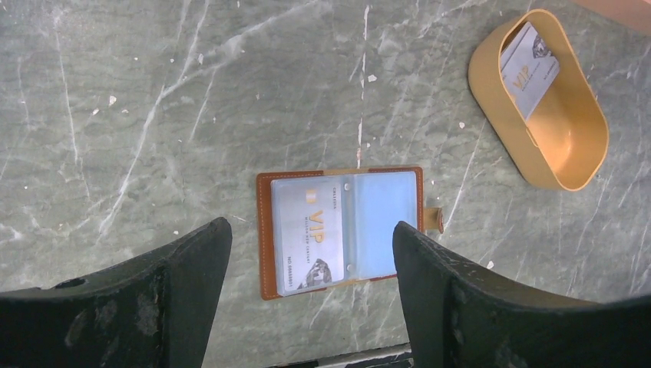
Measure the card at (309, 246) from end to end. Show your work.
Actual size ~ 9.1 cm
Edge pixels: (306, 178), (311, 287)
Size in the image = sqrt((311 - 306)**2 + (287 - 178)**2) = 109 px
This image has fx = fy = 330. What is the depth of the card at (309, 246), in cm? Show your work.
Depth = focal length * actual size / size in the image = 330 * 9.1 / 109 = 27.6 cm
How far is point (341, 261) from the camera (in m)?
0.286
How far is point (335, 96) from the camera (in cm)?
28.7
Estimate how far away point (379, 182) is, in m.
0.292
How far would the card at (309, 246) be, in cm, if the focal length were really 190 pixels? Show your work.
Depth = focal length * actual size / size in the image = 190 * 9.1 / 109 = 15.9 cm
